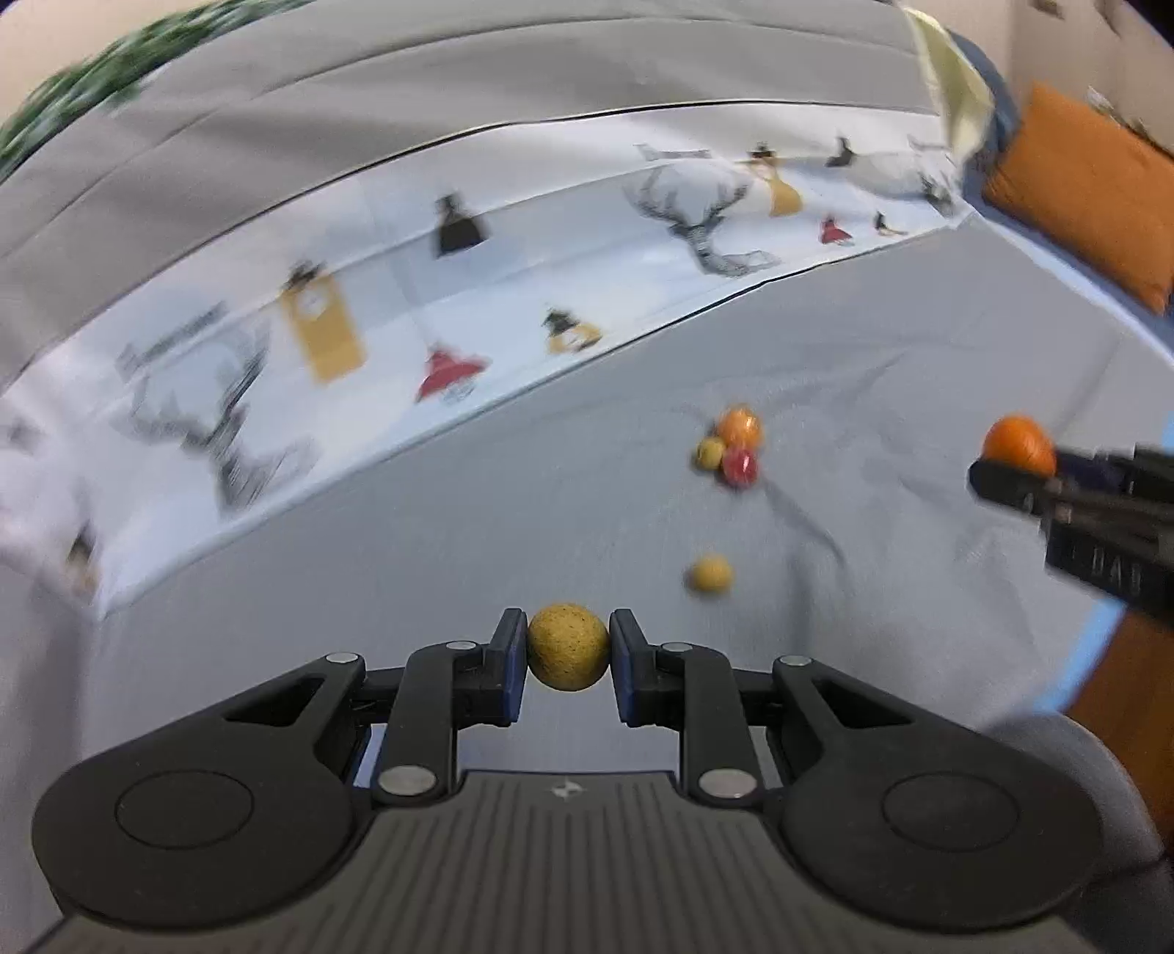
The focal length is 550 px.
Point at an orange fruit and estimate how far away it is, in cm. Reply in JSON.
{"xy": [1017, 442], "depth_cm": 18.0}
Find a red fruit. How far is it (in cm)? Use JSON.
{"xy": [739, 465], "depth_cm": 41.6}
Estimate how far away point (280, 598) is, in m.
0.395
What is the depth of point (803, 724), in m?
0.075
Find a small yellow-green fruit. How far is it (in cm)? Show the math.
Pixel: (569, 647)
Edge pixels: (568, 604), (568, 690)
Size in pixels = 690 - 604 = 86 px
Actual size ~ 2.2 cm
Depth = focal length * actual size / size in pixels = 550 * 2.2 / 86 = 14.1 cm
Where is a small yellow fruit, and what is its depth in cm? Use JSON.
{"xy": [711, 574], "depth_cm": 36.0}
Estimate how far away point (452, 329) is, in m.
0.560
